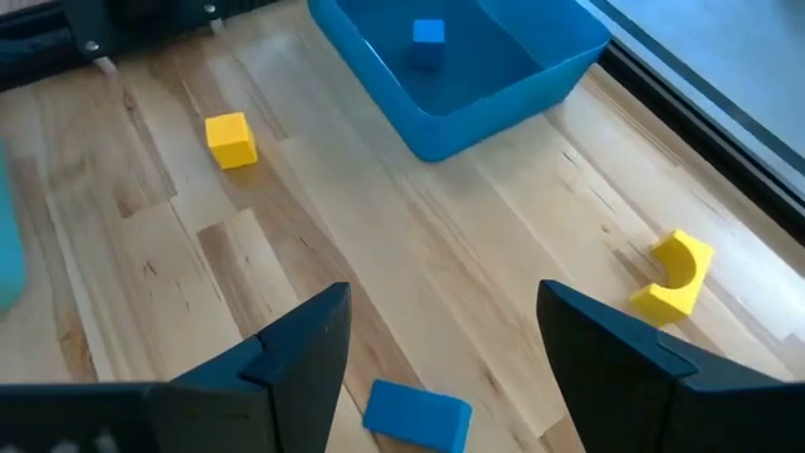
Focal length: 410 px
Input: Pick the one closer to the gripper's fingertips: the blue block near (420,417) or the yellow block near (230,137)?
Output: The blue block.
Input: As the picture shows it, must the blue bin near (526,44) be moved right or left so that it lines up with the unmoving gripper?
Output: Left.
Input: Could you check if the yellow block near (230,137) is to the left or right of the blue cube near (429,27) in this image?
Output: Left.
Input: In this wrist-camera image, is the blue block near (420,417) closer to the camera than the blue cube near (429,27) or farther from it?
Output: Closer.
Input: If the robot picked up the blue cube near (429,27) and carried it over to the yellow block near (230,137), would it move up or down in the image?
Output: Down.
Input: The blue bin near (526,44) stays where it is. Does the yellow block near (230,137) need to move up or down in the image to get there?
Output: Up.
